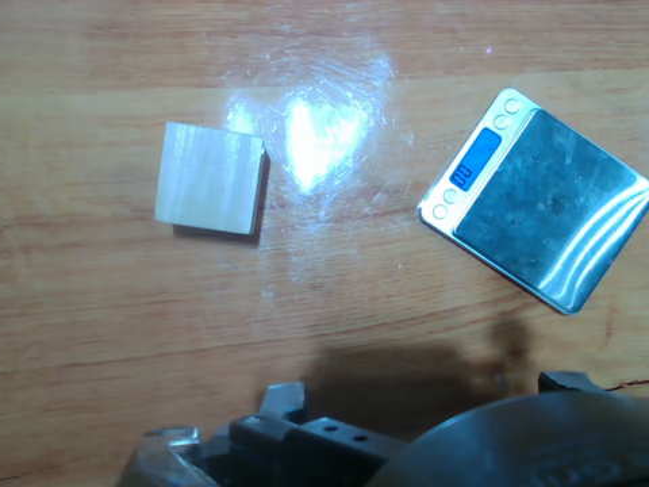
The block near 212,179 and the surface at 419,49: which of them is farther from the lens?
The surface at 419,49
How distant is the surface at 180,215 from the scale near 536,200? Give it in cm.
23.5 cm
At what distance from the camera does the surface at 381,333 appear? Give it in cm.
42.9 cm
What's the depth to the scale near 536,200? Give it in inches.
16.4 in
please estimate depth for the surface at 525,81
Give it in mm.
432 mm
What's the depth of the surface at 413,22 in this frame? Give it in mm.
430 mm
